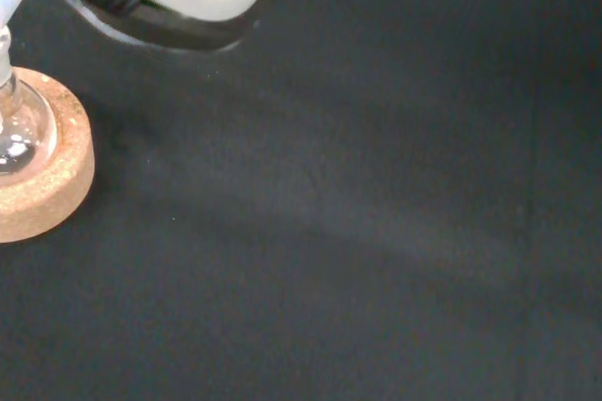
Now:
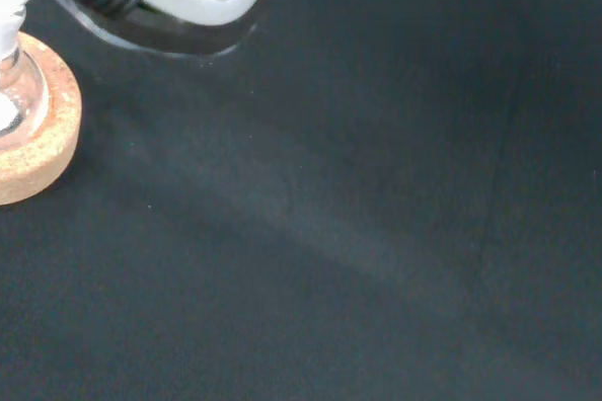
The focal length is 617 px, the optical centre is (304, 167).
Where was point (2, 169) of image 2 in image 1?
[19, 199]
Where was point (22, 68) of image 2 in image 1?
[24, 98]
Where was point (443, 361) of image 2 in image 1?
[506, 335]
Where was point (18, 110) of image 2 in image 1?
[29, 142]
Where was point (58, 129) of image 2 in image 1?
[69, 153]
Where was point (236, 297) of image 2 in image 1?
[275, 297]
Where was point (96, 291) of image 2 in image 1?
[131, 309]
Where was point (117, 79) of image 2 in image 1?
[126, 101]
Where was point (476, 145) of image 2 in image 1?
[506, 109]
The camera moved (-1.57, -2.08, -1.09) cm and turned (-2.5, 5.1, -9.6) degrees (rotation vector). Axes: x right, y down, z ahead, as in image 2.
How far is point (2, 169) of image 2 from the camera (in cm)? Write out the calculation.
Same point in image 1: (19, 199)
Lens distortion: small
With the camera's turn undone = (19, 199) rotated by (2.5, -5.1, 9.6) degrees = (-50, 118)
Parallax in x = -50 - 2 = -52 px
Pixels from centre = -50 - 304 = -354 px
Depth = (focal length × move right - pixels from centre × move ahead) / parallax = (617 × (-1.57) - (-354) × (-1.09)) / (-52) = (-968.69 - 385.86) / (-52) = -1354.55 / (-52) = 26.0 cm
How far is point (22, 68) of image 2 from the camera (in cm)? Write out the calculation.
Same point in image 1: (24, 98)
Lens distortion: small
With the camera's turn undone = (24, 98) rotated by (2.5, -5.1, 9.6) degrees = (-29, 14)
Parallax in y = 14 - 68 = -54 px
Pixels from centre = 14 - 167 = -153 px
Depth = (focal length × move down - pixels from centre × move ahead) / parallax = (617 × (-2.08) - (-153) × (-1.09)) / (-54) = (-1283.36 - 166.77) / (-54) = -1450.13 / (-54) = 26.9 cm
